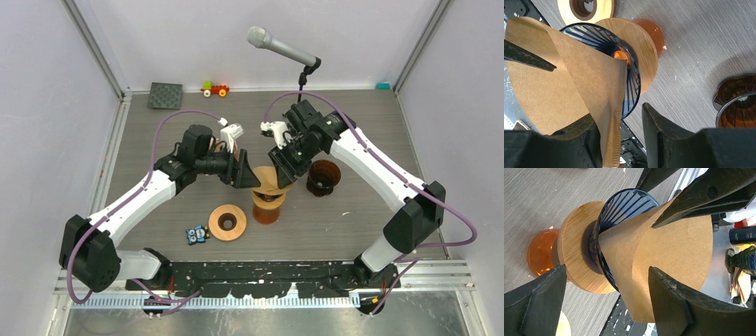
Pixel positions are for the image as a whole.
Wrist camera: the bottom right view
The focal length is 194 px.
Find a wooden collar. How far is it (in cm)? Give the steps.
Pixel: (574, 249)
Endpoints: (579, 206), (588, 291)
Size in pixels = √((588 - 579)² + (291 - 206)²) = 85 px
Physical size ≈ 8.5 cm
Depth = focal length × physical size / size in pixels = 194 × 8.5 / 85 = 19.4 cm
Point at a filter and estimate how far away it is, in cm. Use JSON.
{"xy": [670, 249], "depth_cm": 16.8}
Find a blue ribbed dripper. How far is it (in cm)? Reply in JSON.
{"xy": [622, 204], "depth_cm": 18.0}
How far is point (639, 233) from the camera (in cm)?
14.2
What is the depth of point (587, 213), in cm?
20.1
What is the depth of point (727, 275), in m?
0.732
